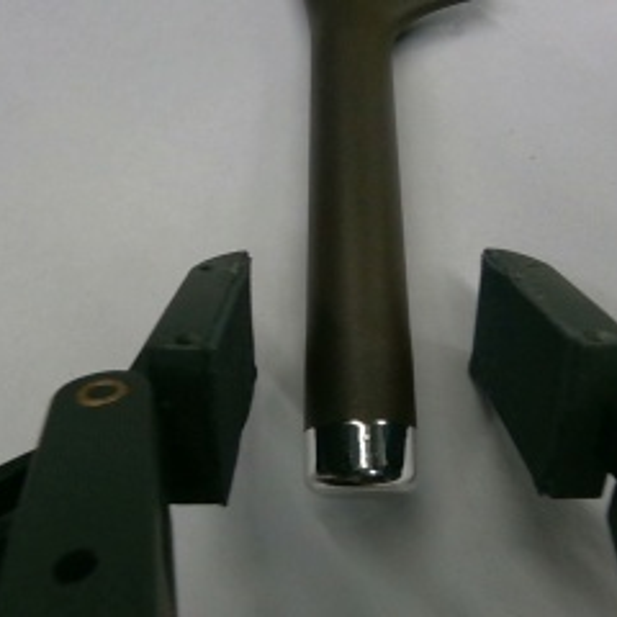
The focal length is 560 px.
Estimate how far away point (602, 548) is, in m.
0.092
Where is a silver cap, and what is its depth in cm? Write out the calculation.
Position in the image: (358, 451)
Opposite edges: (309, 457), (412, 457)
Apparent size = 412 − 309 = 103 px
True size ≈ 1.6 cm
Distance from the camera = focal length × true size / apparent size = 560 × 1.6 / 103 = 8.7 cm
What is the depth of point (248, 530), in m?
0.104
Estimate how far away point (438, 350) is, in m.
0.109
